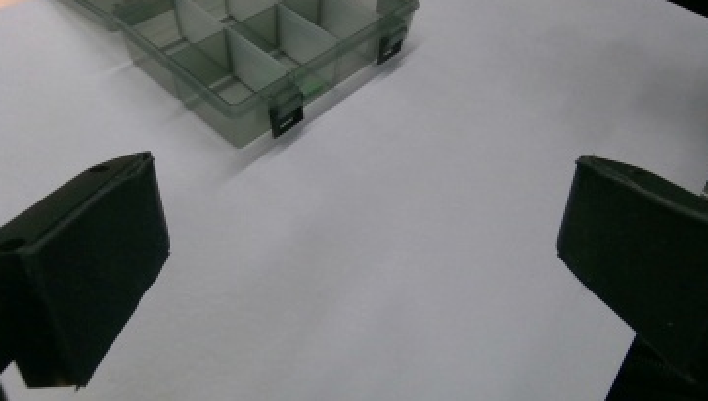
[INFO] farther target (the spot at pixel (607,280), the spot at pixel (306,288)): the spot at pixel (306,288)
[INFO] depth reading for the spot at pixel (329,327): 222 mm
[INFO] the spot at pixel (92,108) depth value: 288 mm
[INFO] estimated depth of the spot at pixel (531,137): 330 mm
